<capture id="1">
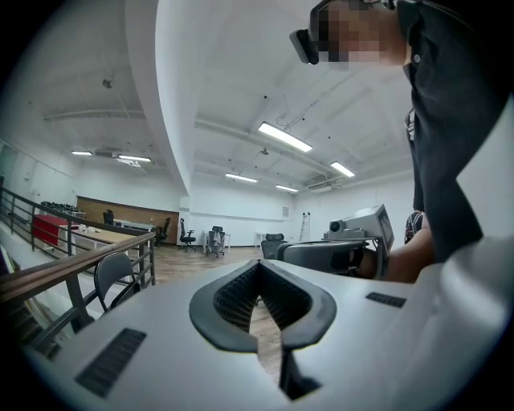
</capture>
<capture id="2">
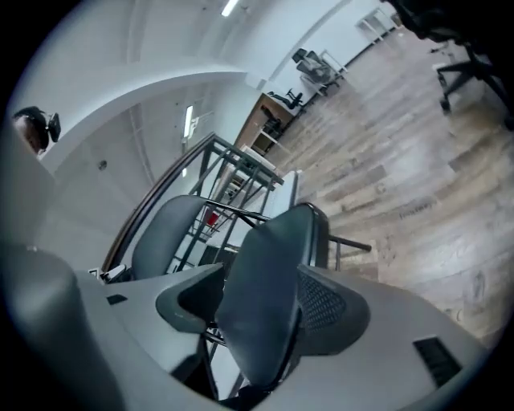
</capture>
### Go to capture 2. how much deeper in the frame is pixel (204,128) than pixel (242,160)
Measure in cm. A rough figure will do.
343 cm

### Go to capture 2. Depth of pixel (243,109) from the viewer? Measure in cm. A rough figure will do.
367 cm

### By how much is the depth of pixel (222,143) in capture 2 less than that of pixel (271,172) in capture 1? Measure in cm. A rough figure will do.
400 cm

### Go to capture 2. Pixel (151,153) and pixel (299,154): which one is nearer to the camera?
pixel (299,154)

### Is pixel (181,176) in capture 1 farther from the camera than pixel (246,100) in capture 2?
no

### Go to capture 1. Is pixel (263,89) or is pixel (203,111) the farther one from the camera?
pixel (203,111)

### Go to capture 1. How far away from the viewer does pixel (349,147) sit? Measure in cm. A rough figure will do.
306 cm

